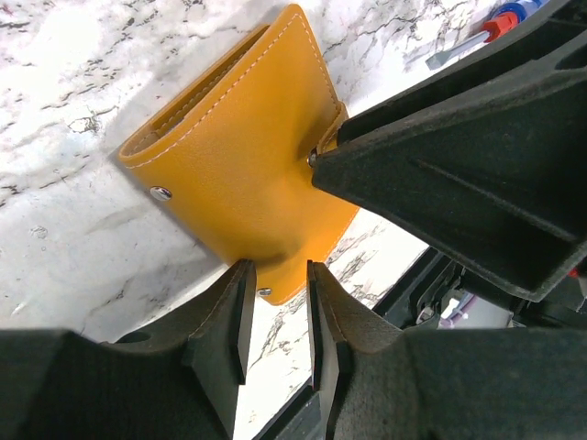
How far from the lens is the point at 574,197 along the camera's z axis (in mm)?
95

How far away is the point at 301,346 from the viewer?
23.2 cm

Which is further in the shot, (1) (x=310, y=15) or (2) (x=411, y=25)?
(2) (x=411, y=25)

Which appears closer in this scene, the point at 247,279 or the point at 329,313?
the point at 329,313

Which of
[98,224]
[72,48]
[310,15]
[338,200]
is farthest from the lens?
[338,200]

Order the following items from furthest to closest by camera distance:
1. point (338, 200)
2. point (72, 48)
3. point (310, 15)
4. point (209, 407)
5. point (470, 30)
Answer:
point (470, 30), point (338, 200), point (310, 15), point (72, 48), point (209, 407)

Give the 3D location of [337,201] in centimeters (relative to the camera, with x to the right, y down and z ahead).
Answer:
(1.9, -1.1, 17.0)

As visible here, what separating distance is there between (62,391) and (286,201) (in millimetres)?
115

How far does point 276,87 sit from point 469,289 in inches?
12.95

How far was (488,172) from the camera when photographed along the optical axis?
0.101 m

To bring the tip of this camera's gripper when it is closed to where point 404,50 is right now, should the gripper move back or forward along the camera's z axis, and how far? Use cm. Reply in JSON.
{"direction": "forward", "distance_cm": 4.3}

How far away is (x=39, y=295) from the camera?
0.362ft

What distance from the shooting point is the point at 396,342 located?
3.4 centimetres

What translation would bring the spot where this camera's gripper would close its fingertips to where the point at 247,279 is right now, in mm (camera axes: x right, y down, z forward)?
(-10, 0, -26)

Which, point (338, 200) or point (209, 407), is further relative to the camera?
point (338, 200)

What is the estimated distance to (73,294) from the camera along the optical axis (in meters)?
0.118

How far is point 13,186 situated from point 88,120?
27 millimetres

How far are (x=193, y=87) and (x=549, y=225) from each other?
0.112 m

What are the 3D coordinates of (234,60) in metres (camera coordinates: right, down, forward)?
(-0.021, -0.056, 0.122)

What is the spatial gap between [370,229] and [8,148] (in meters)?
0.191

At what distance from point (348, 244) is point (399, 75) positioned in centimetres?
10.2

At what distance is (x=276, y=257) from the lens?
155mm

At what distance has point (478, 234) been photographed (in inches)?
4.45

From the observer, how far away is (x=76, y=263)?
0.376 ft

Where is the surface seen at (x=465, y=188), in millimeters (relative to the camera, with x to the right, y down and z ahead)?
(50, -11, 106)

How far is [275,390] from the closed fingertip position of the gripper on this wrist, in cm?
12.0

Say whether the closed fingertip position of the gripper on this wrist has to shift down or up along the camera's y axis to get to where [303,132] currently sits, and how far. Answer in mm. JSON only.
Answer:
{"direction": "up", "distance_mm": 54}
